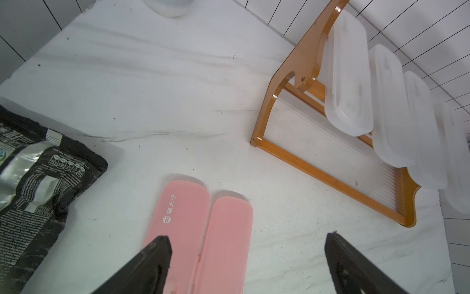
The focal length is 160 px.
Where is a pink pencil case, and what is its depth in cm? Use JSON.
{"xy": [209, 272], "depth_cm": 25.9}
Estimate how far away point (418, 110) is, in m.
0.298
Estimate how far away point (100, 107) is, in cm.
25.9
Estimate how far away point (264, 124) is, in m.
0.329
